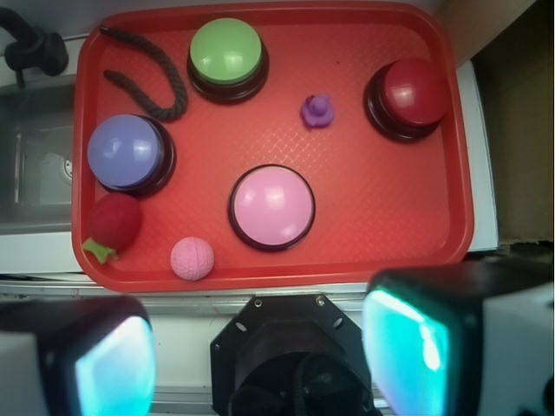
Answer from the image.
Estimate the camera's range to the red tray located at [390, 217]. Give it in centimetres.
Roughly 29.6 centimetres.
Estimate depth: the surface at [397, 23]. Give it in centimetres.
I'd estimate 31.0 centimetres.
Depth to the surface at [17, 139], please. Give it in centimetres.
Somewhere near 29.5 centimetres.
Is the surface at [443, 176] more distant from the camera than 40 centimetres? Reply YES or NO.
NO
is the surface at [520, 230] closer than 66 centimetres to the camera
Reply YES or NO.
YES
